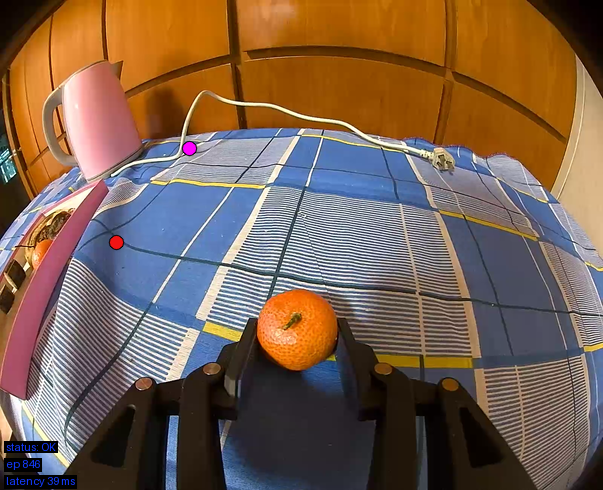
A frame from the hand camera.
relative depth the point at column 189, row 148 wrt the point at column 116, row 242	15.4 centimeters
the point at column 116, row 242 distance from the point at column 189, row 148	22.9 centimeters
